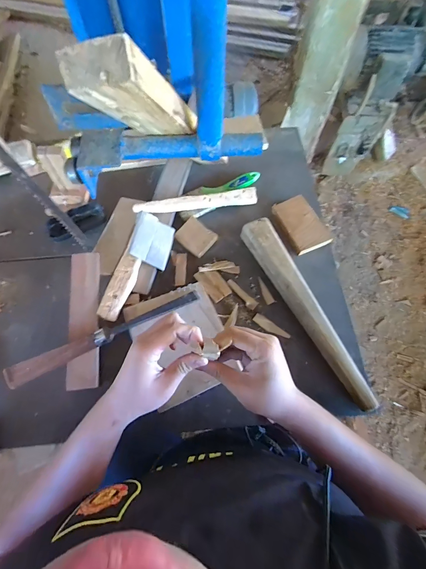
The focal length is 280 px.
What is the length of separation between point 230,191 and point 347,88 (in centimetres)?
95.0

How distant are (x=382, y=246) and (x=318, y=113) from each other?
2.344ft

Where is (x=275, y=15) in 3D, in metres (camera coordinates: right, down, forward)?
(0.399, -1.726, 1.824)

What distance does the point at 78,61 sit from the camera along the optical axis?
0.203 metres

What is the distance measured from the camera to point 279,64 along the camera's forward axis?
68.50 inches

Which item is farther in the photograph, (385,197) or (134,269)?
(385,197)

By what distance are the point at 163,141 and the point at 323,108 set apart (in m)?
0.965

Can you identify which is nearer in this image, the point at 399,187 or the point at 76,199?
the point at 76,199

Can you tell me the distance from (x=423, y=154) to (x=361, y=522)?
1.809m

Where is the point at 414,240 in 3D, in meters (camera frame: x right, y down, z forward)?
(0.989, -0.217, 1.398)

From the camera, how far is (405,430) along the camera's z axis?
1079 mm

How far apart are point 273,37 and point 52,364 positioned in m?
2.225

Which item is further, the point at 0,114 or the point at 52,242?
the point at 0,114

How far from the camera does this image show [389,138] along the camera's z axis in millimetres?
1373

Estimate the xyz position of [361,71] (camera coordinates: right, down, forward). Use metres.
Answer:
(0.554, -0.798, 1.065)

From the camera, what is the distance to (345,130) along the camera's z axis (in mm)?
1203

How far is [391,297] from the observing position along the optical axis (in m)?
1.304

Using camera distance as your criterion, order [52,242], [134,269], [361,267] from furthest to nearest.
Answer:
1. [361,267]
2. [52,242]
3. [134,269]

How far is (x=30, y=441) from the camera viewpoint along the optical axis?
430 mm

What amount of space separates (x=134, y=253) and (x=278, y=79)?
178.3 centimetres

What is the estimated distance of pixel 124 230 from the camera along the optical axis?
539 millimetres

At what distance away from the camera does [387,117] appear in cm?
113.3

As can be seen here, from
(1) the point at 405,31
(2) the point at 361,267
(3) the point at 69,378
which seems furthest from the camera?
(2) the point at 361,267
